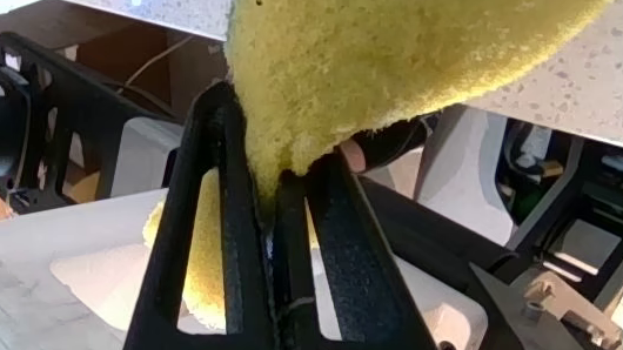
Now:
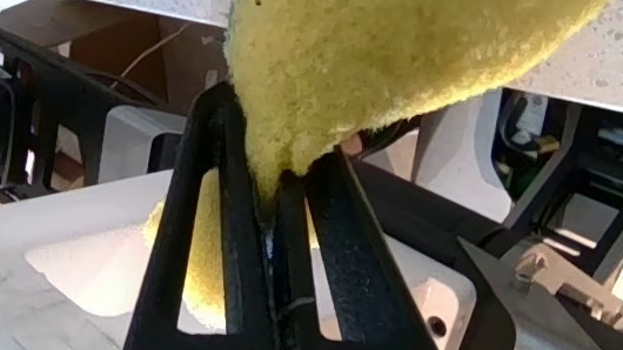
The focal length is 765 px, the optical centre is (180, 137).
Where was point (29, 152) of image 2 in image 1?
[42, 158]
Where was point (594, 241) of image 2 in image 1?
[595, 267]
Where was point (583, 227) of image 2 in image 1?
[584, 252]
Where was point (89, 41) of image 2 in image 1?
[96, 46]
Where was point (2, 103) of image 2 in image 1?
[18, 109]
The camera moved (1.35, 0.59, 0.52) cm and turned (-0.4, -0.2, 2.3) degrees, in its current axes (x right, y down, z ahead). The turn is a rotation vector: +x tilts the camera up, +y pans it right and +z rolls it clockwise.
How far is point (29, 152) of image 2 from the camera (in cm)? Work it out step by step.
Same point in image 1: (42, 158)
Lens distortion: small
With the camera's turn undone = (42, 158) rotated by (0.4, 0.2, -2.3) degrees = (46, 158)
Parallax in x = 46 - 29 = 17 px
Pixels from centre = 46 - 180 = -134 px
Depth = (focal length * move right - pixels from centre * move ahead) / parallax = (765 * 1.35 - (-134) * 0.52) / 17 = (1032.75 - (-69.68)) / 17 = 1102.43 / 17 = 64.8 cm
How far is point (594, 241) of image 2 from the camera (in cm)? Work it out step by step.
Same point in image 1: (595, 267)
Lens distortion: small
With the camera's turn undone = (595, 267) rotated by (0.4, 0.2, -2.3) degrees = (603, 245)
Parallax in x = 603 - 594 = 9 px, too small to triangulate
Depth by eye: about 86.2 cm
